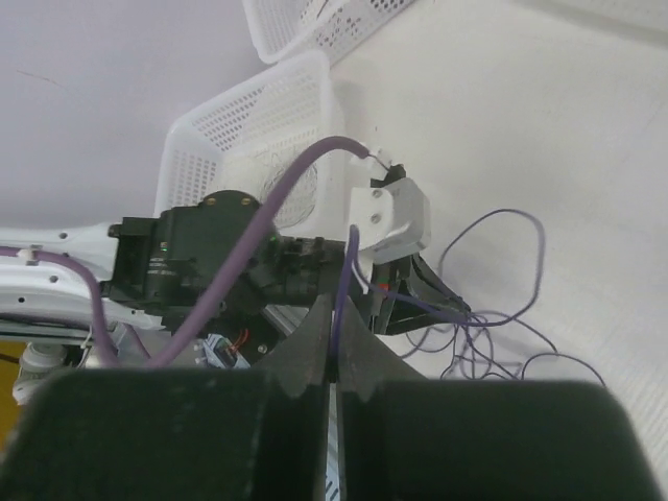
Say whether the spot at x=36, y=325 is located less than 2000 mm from the camera that shot this. True or false? true
What's the camera depth reading for the spot at x=220, y=352? Answer in a sentence. The spot at x=220, y=352 has a depth from the camera of 658 mm.
How far apart, point to point, are the spot at x=36, y=325 and the spot at x=574, y=169? Answer in a sentence. The straight-line distance between the spot at x=36, y=325 and the spot at x=574, y=169 is 886 mm.
Could you work out the distance between the spot at x=17, y=249 and the spot at x=220, y=352? Answer in a sentence. The spot at x=17, y=249 and the spot at x=220, y=352 are 394 mm apart.
